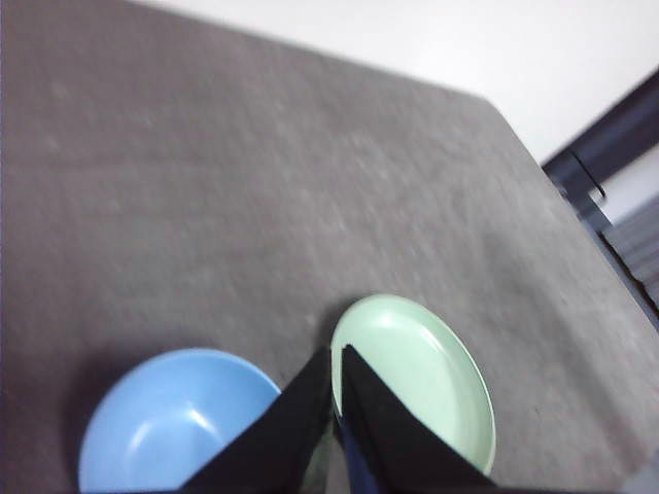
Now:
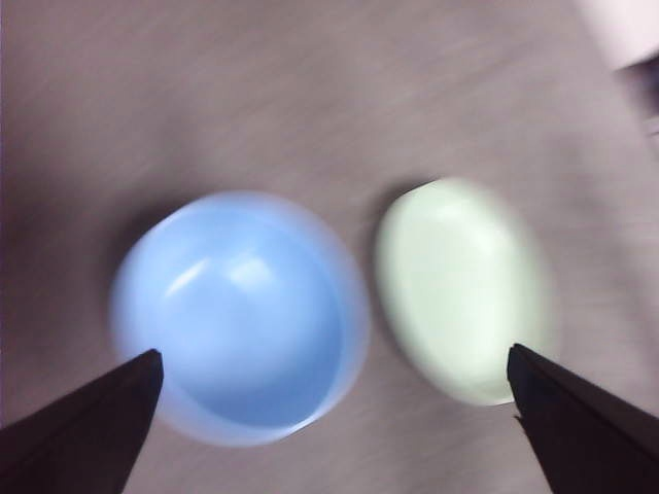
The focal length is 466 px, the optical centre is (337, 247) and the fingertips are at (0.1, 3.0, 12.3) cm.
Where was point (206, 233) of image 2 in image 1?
[159, 387]
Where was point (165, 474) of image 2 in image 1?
out of view
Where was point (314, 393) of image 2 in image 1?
out of view
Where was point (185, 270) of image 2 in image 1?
[143, 423]
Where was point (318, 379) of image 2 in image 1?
out of view
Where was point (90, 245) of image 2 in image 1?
[52, 418]
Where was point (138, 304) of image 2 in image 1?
[102, 463]
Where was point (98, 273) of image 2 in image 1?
[62, 442]
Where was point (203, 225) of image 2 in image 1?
[155, 382]
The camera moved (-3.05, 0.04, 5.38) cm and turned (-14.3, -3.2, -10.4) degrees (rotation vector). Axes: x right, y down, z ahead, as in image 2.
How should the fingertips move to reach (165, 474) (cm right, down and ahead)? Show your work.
Same point in image 1: out of view, so can't triangulate
Depth by eye ≈ 26.3 cm
Right of the camera ≈ -9.6 cm
Down from the camera ≈ 12.7 cm
From the fingertips = (right, down, depth) - fingertips = (-9.6, 12.7, 26.3) - (0.1, 3.0, 12.3) = (-9.7, 9.7, 14.0) cm
Between the fingers? no
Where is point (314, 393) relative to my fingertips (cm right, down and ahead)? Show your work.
Same point in image 1: out of view, so can't triangulate
Depth by eye ≈ 28.9 cm
Right of the camera = (x - centre x) · depth / focal length = (314 - 337) · 28.9 / 466 = -1.4 cm
Down from the camera = (y - centre y) · depth / focal length = (393 - 247) · 28.9 / 466 = 9.1 cm
From the fingertips = (right, down, depth) - fingertips = (-1.4, 9.1, 28.9) - (0.1, 3.0, 12.3) = (-1.5, 6.1, 16.6) cm
Between the fingers? no
